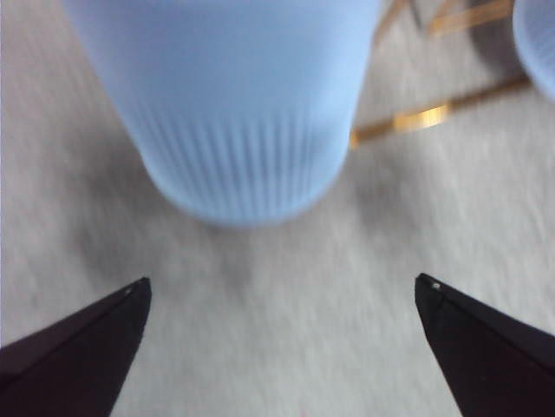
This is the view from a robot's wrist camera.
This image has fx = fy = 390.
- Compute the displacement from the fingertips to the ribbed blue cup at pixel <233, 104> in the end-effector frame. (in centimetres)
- left by 1.2 cm, up by 6.2 cm, back by 2.0 cm
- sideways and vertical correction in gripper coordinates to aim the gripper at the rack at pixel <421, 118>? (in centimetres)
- right by 7.1 cm, up by 4.4 cm
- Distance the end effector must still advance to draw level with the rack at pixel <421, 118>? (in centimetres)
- 9.4 cm
